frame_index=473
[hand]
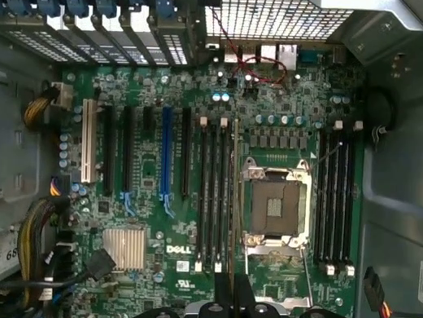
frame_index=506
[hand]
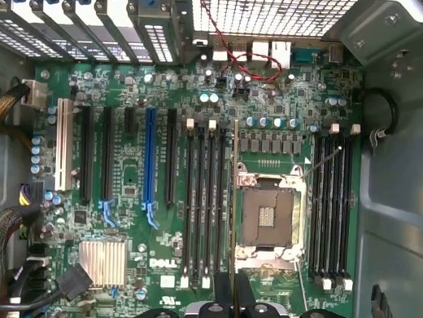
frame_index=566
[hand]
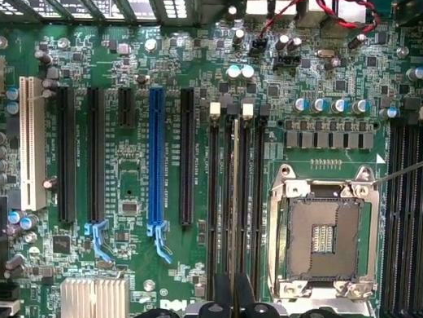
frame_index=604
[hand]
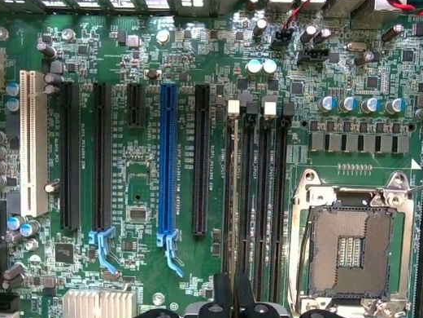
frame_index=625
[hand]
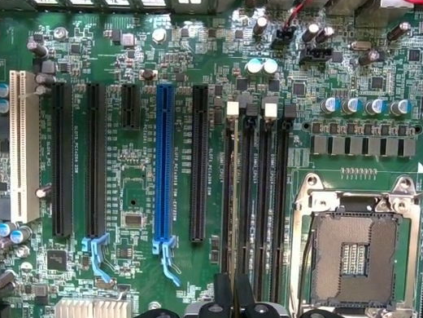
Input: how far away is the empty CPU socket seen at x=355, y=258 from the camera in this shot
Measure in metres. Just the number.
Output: 0.195
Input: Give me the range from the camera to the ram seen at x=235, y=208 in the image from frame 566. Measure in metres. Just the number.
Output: 0.221
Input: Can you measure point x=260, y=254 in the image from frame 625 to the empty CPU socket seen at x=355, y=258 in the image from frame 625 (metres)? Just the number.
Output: 0.059
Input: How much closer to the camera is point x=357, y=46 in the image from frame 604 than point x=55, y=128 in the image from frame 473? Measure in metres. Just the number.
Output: 0.140
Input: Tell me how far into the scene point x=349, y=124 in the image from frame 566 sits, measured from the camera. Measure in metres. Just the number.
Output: 0.221
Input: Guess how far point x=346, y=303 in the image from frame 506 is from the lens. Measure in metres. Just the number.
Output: 0.320
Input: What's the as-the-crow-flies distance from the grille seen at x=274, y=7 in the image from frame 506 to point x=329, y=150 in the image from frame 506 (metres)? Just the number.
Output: 0.150
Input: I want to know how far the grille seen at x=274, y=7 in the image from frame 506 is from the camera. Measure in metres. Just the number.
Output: 0.229
